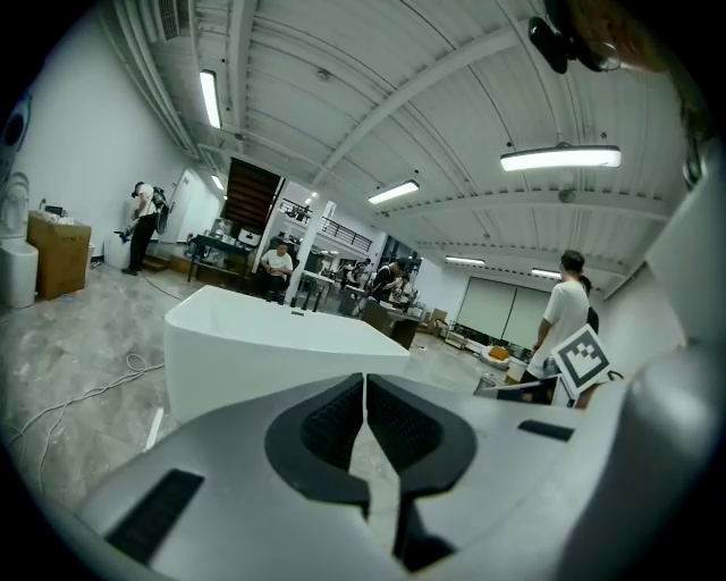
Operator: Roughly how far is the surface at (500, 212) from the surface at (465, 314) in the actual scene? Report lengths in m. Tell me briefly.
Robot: Around 4.22 m, point to point.
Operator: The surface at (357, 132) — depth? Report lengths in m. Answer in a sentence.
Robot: Its depth is about 1.74 m.
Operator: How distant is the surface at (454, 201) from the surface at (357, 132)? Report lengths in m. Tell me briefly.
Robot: 1.97 m or so.
